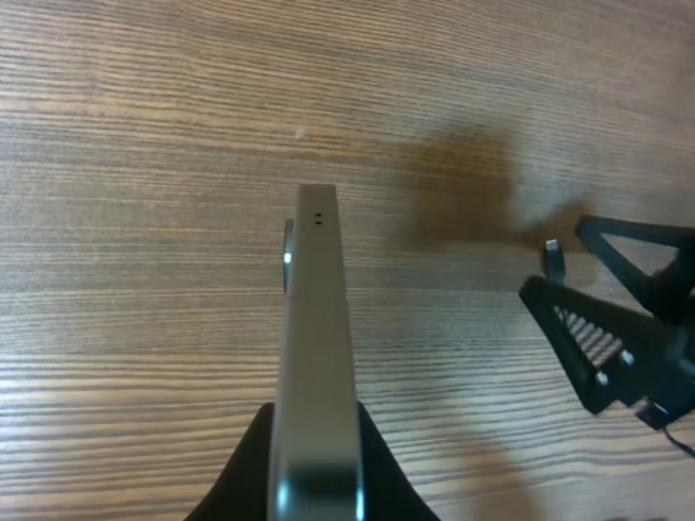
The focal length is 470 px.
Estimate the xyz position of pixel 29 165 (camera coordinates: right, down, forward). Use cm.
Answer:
(-15.2, -4.6, 21.3)

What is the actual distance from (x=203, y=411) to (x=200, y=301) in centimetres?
7.3

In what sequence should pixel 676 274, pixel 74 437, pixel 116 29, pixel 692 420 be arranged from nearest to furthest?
pixel 116 29, pixel 74 437, pixel 676 274, pixel 692 420

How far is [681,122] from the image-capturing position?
1.162 feet

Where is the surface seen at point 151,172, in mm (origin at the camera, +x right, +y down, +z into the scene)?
(-101, -45, 234)

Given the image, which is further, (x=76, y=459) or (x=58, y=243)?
(x=76, y=459)

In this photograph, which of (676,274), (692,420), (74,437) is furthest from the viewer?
(692,420)

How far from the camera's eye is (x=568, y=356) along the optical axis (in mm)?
275

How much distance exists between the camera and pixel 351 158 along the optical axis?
270 mm

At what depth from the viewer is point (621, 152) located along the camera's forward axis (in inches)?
13.47

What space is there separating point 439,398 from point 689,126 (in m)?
0.27

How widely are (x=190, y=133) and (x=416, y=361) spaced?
20.9 centimetres

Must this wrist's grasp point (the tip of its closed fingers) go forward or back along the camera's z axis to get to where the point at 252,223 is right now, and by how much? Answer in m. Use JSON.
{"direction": "forward", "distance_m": 0.166}

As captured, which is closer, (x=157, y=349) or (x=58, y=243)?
(x=58, y=243)

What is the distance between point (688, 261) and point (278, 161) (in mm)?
264

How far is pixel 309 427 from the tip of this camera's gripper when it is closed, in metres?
0.03

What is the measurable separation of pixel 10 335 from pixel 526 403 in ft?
1.19

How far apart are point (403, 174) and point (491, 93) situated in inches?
2.90

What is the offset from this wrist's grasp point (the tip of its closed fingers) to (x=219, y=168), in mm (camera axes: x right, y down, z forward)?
(-60, -83, 151)

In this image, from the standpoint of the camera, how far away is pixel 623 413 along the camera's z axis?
0.44 meters

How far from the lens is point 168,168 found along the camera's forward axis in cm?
23.6

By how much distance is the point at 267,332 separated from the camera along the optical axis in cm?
28.4

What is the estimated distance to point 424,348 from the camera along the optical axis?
33.1 centimetres

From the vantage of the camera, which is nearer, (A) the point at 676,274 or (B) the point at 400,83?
(B) the point at 400,83

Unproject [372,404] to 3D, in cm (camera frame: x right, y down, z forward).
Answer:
(1.7, 10.0, 32.9)

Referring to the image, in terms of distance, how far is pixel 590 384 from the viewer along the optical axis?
0.27 meters

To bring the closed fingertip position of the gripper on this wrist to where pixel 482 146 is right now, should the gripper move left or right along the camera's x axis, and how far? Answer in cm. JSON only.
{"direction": "right", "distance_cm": 9.2}
